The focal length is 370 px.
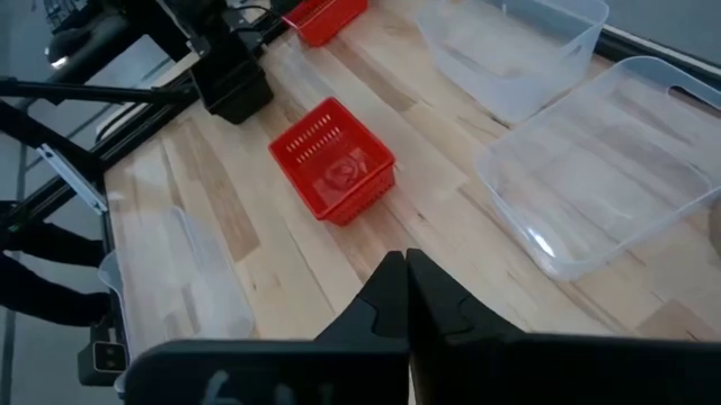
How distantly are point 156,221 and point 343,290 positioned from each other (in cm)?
38.2

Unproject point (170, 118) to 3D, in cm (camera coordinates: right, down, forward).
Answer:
(-40.1, -17.8, 75.2)

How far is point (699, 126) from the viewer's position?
37.7cm

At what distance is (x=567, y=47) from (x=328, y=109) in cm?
29.5

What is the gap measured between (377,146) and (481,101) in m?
0.16

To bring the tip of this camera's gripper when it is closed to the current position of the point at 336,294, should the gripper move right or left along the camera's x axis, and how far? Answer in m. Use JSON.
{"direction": "left", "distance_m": 0.045}

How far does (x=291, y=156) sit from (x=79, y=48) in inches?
35.10

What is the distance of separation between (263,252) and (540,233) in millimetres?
344

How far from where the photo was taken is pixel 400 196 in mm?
464

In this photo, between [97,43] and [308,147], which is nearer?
[308,147]

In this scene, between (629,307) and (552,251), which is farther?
(552,251)

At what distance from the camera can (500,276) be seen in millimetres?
377

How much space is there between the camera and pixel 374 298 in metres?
0.07

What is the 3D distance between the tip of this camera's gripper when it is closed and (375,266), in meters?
0.33

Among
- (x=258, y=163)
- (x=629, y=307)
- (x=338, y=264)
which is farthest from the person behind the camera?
(x=258, y=163)

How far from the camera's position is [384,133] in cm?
52.3

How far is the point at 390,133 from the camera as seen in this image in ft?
1.70

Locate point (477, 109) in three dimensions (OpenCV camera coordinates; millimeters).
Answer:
(148, -126, 485)

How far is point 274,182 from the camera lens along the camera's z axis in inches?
21.83

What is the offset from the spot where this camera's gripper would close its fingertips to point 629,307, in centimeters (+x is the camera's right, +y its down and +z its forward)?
(22.5, 7.4, 21.7)

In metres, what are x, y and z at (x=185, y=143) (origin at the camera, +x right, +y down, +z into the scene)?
(-0.342, -0.117, 0.694)

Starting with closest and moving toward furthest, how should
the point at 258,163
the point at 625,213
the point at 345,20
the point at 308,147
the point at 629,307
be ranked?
the point at 629,307 < the point at 625,213 < the point at 308,147 < the point at 258,163 < the point at 345,20

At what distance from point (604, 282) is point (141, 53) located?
1234 mm

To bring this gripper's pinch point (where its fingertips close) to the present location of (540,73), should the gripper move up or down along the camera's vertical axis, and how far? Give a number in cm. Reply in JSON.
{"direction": "up", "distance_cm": 16.6}

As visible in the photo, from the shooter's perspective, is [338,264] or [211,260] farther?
[211,260]

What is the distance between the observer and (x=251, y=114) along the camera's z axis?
2.126ft

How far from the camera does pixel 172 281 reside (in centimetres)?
53.3
